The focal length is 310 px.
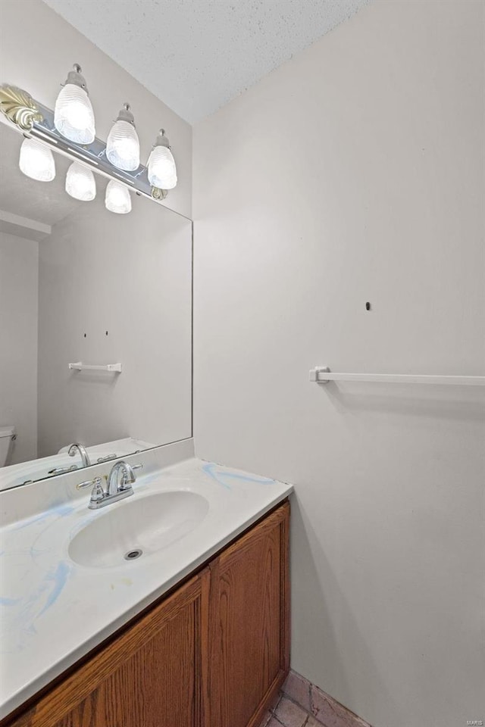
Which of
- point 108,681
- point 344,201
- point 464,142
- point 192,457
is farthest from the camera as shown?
point 192,457

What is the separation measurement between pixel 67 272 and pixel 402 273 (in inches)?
43.4

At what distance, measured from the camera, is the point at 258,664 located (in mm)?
984

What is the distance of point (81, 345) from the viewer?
1091 mm

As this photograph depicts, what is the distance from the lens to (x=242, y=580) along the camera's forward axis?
916 millimetres

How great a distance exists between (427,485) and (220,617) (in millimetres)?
694

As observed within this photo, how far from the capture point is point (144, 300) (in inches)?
52.5

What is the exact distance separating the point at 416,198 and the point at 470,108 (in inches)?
9.6

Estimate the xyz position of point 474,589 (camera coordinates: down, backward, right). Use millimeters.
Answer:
(620, -839, 637)

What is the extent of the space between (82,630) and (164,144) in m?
1.53

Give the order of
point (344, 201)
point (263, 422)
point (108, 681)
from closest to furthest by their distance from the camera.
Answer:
point (108, 681), point (344, 201), point (263, 422)

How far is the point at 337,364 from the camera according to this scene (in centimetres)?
106

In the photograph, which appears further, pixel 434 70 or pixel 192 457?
pixel 192 457

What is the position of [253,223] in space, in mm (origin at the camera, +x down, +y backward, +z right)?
(-579, -1262, 45)

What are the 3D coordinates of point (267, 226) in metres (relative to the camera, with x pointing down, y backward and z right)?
(-0.55, -1.22, 0.10)

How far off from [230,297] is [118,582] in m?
1.04

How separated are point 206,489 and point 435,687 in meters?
0.88

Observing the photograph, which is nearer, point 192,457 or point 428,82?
point 428,82

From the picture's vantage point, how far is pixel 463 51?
2.77 feet

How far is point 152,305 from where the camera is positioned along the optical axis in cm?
137

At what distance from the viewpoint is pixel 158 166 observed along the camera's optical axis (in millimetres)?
1231

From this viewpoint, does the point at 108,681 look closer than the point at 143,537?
Yes

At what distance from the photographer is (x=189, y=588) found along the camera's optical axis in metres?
0.73
